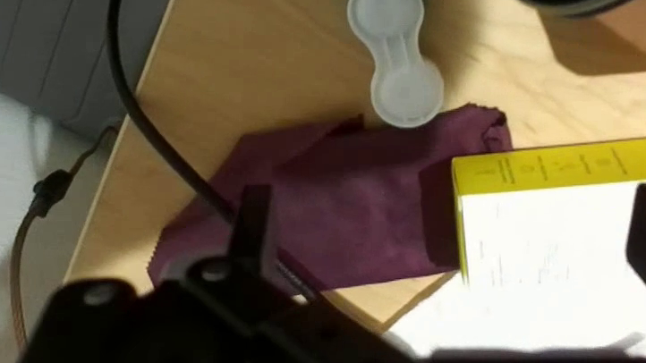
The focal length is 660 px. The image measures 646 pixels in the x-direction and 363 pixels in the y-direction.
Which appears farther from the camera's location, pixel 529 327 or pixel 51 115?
pixel 51 115

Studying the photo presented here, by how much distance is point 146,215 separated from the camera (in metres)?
0.332

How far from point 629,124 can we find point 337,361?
23.2 cm

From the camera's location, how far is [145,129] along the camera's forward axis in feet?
0.960

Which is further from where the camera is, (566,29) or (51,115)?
(51,115)

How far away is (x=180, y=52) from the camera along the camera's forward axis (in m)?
0.282

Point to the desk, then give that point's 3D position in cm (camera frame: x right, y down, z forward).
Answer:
[275,26], at (-2.0, -6.5, 27.1)

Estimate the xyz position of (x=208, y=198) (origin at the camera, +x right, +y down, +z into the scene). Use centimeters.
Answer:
(-5.3, 0.8, 30.4)

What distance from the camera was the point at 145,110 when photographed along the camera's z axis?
29.9cm

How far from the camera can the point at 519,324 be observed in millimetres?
341

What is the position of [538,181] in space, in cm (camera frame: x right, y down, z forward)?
(8.7, 0.0, 26.4)

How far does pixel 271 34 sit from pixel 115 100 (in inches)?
28.74

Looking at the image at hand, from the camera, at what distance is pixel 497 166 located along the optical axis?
0.909 ft

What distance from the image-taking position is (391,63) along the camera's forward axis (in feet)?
0.855

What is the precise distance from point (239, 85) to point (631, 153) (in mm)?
168

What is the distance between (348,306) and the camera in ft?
1.148

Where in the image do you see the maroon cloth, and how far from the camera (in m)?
(364,206), 0.310 m

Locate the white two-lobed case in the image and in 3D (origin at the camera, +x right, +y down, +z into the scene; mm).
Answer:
(397, 47), at (30, -53, 257)

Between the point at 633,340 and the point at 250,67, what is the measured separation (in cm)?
23.5

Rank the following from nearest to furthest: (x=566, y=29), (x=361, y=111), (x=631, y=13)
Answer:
(x=631, y=13)
(x=566, y=29)
(x=361, y=111)
